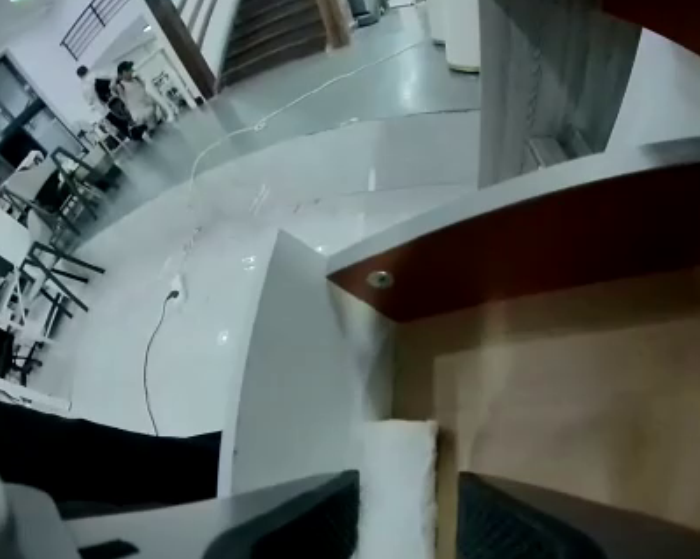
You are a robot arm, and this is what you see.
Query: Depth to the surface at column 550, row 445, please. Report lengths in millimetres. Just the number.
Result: 67
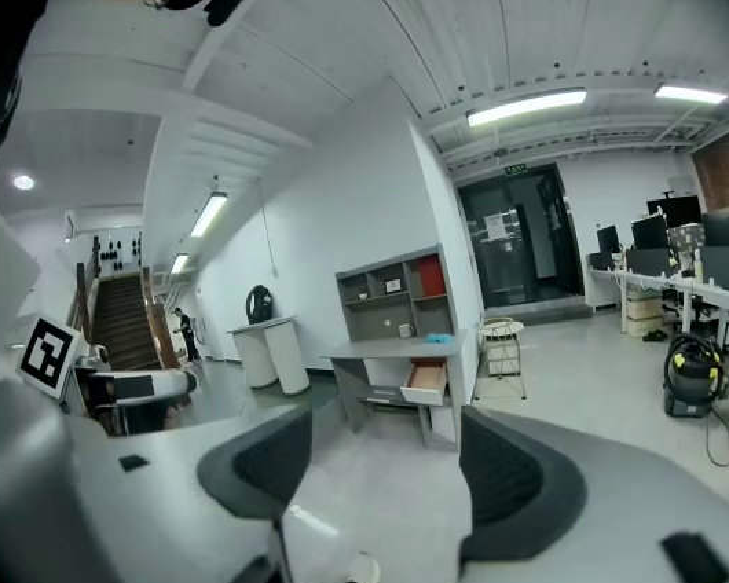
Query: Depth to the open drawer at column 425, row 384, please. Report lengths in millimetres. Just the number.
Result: 1045
